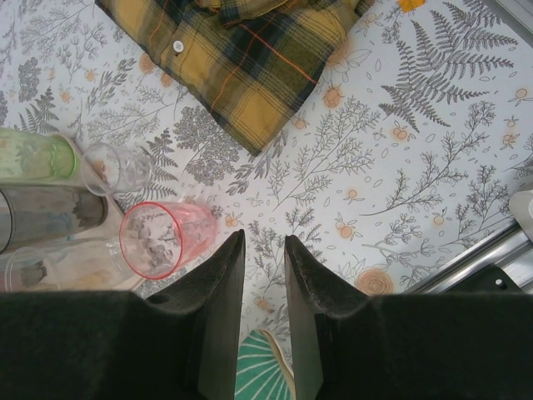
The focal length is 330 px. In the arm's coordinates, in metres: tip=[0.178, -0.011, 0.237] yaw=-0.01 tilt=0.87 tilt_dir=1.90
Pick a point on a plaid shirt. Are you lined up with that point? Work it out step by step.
Plaid shirt: pixel (252, 58)
Spot straight below the gripper: (343, 203)
Gap right in the image ≈ -0.094 m
Gap up in the image ≈ 0.157 m
Image right, in the arm's axes = (cos(yaw), sin(yaw)) = (cos(-0.01), sin(-0.01)) = (1.000, -0.010)
Image up, in the arm's axes = (-sin(yaw), cos(yaw)) = (0.010, 1.000)
Move = gap right · image right + gap up · image up = -0.094 · (1.000, -0.010) + 0.157 · (0.010, 1.000) = (-0.092, 0.158) m
Target = tip + move = (0.178, -0.011) + (-0.092, 0.158) = (0.086, 0.147) m
Length of the move = √((-0.092)² + 0.158²) = 0.183 m
Lined up (within 0.02 m)? 0.183 ≥ 0.02, so no
